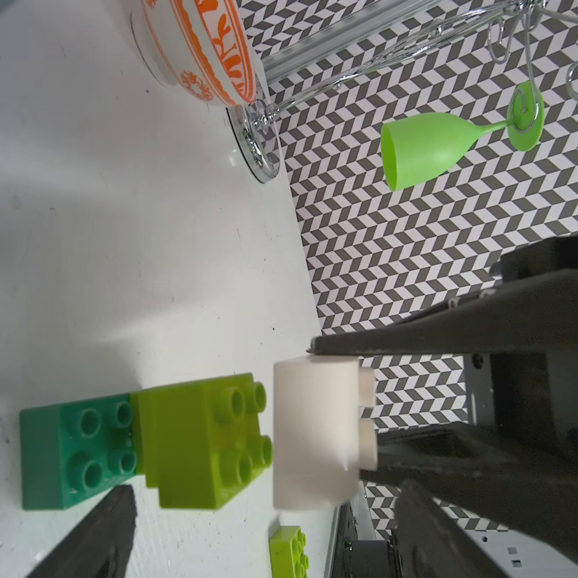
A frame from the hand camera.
I want to point straight at the lime green brick near [205, 452]. In my camera view, up or down?
Up

Should the end effector go left or right so it's aligned with the lime green brick near [205, 452]?
Left

